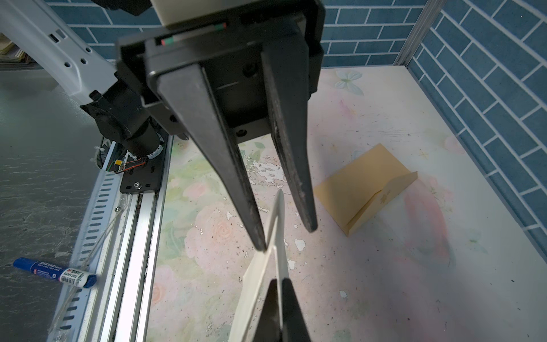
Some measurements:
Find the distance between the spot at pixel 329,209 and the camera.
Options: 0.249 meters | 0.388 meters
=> 0.388 meters
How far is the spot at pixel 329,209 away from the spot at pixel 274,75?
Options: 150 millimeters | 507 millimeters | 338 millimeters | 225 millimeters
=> 338 millimeters
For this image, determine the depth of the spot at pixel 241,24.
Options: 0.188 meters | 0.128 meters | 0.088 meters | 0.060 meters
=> 0.088 meters
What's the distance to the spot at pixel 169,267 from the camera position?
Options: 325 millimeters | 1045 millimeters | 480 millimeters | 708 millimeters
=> 325 millimeters
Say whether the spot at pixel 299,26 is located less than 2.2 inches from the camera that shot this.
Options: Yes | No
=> No
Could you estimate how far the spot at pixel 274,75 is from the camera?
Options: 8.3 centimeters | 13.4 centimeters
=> 8.3 centimeters
